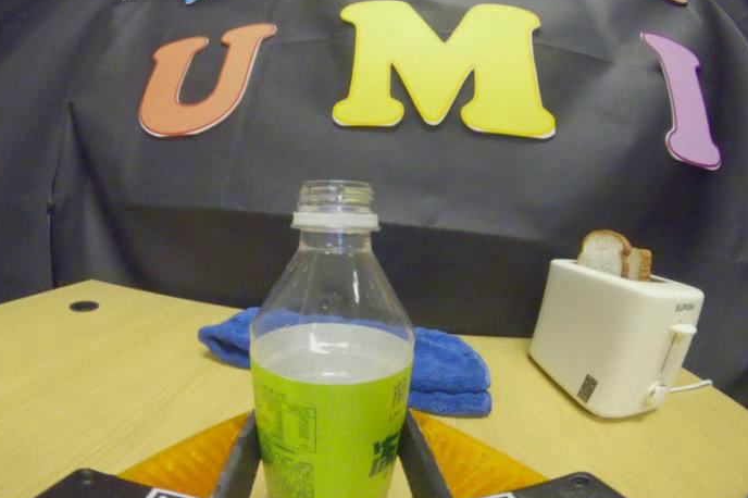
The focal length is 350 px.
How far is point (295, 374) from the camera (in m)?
0.103
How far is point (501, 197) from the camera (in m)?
0.454
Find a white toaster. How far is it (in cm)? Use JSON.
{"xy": [616, 323], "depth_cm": 25.6}
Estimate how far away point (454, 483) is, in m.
0.079
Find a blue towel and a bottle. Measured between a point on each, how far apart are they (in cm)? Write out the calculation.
Blue towel: at (447, 364), depth: about 35.1 cm
Bottle: at (331, 323), depth: about 11.0 cm
Difference in the image plane: about 15.9 cm
Depth difference = 35.1 - 11.0 = 24.1 cm
Straight-line distance = sqrt(difference in the image plane^2 + depth difference^2) = sqrt(15.9^2 + 24.1^2) = 28.9 cm
